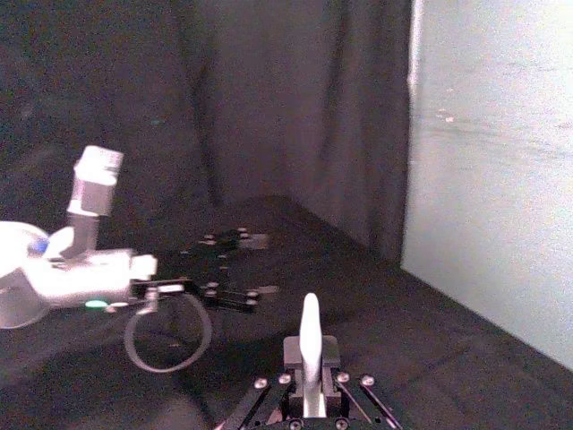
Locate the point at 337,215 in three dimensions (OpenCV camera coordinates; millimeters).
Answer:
(138, -1, 951)

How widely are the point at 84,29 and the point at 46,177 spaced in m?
0.29

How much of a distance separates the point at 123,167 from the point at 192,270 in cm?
46.0

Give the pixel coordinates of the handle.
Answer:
(310, 336)

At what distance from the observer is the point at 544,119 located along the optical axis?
604 millimetres

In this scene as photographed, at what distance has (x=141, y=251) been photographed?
69.6cm

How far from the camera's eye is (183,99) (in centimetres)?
73.4

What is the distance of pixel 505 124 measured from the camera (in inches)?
26.06

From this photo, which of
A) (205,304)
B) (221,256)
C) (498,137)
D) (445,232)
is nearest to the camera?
(205,304)

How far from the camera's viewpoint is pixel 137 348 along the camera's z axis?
0.44m

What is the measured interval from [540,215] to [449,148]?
0.744 feet

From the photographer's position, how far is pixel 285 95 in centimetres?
80.4

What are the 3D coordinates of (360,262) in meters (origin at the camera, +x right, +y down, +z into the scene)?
(0.125, 0.079, 0.589)

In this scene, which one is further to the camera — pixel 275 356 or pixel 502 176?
pixel 502 176

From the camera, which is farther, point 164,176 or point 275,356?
point 164,176

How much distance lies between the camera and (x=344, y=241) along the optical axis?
0.66 metres

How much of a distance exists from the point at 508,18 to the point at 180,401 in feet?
2.55

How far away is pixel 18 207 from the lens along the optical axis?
0.70m
